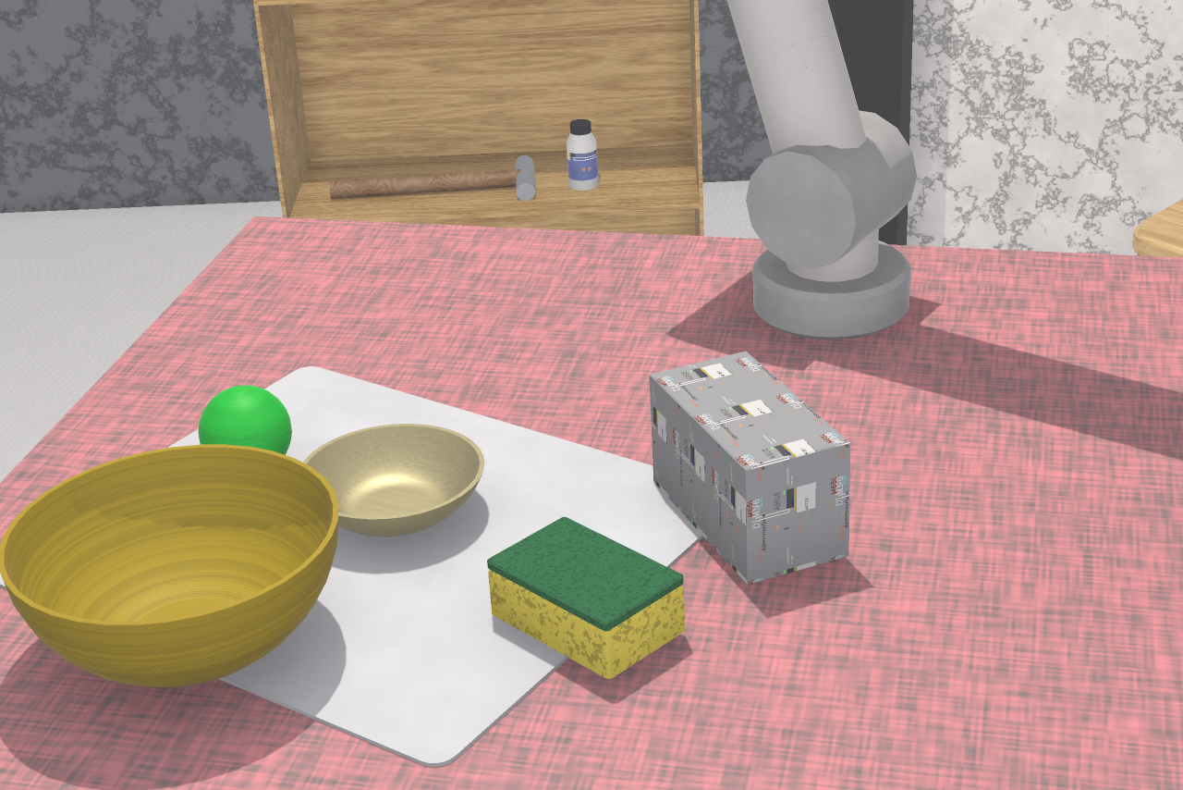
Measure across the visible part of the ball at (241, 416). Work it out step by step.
True size ≈ 5.2 cm
Opposite edges: (204, 412), (290, 422)
Size in the image = √((290 − 204)² + (422 − 412)²) = 87 px
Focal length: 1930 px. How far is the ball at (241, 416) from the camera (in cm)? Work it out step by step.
Distance = focal length × true size ÷ size in the image = 1930 × 5.2 ÷ 87 = 115.4 cm
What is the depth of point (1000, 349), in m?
1.299
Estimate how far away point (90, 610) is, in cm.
104.7
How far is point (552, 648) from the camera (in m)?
1.015
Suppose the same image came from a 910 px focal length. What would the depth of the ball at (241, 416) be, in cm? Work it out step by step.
Distance = focal length × true size ÷ size in the image = 910 × 5.2 ÷ 87 = 54.4 cm
